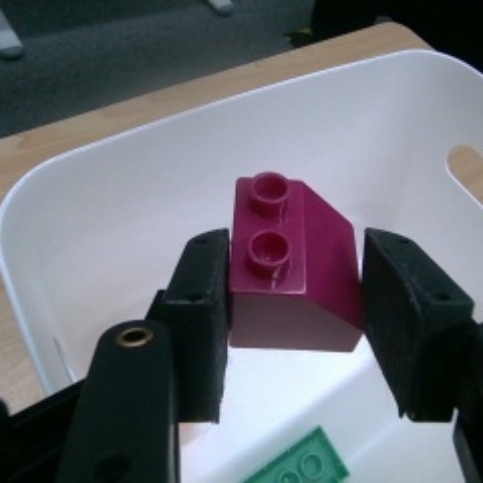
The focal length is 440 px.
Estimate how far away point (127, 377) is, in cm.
6.0
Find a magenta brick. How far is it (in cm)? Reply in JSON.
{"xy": [296, 302], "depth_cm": 9.3}
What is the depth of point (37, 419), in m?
0.063
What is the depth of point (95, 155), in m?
0.173
